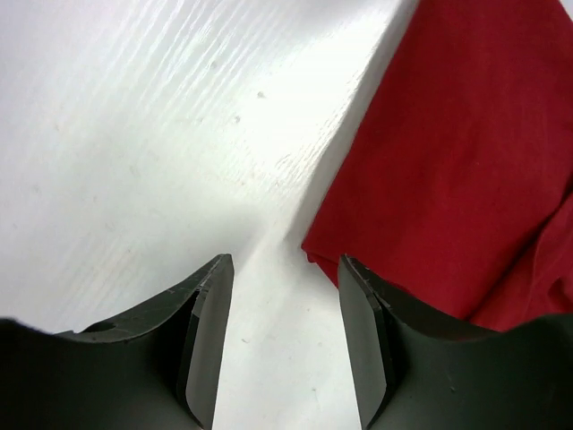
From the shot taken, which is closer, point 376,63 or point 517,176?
point 376,63

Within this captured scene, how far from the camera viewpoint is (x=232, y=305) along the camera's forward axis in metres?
0.20

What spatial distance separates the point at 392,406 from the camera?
0.236ft

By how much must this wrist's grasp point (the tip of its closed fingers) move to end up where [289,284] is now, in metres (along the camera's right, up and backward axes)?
(0.004, -0.021, -0.059)

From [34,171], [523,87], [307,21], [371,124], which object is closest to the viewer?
[34,171]

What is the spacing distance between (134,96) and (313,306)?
152mm

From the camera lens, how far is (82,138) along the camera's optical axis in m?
0.15

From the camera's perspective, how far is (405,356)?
0.06 m

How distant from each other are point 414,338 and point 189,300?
5.8 centimetres

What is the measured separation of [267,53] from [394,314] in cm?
13.9

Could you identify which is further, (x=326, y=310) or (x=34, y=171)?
(x=326, y=310)

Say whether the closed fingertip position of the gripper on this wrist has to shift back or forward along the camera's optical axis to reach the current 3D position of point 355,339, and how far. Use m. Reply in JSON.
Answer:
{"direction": "back", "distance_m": 0.038}

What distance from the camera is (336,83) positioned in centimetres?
18.6

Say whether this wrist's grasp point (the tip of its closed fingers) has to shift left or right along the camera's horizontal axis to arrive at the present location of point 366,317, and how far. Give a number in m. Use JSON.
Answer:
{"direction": "right", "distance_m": 0.022}

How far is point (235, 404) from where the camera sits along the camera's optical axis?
8.54 inches

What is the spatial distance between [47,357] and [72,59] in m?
0.14

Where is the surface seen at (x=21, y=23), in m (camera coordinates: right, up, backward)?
(-0.102, 0.074, -0.136)

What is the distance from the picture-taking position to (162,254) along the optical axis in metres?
0.18

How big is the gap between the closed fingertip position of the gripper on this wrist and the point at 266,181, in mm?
54

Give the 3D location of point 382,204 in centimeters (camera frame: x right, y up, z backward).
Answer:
(5.7, 0.5, -20.1)

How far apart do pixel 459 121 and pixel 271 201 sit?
11.6 centimetres

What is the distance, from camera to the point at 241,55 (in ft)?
0.55

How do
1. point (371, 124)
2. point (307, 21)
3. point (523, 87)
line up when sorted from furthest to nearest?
point (523, 87) > point (371, 124) > point (307, 21)

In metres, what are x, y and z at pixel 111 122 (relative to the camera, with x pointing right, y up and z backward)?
(-0.076, 0.040, -0.155)

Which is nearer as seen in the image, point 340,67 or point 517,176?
point 340,67

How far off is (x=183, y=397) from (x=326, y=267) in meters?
0.12

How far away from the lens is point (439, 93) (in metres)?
0.20
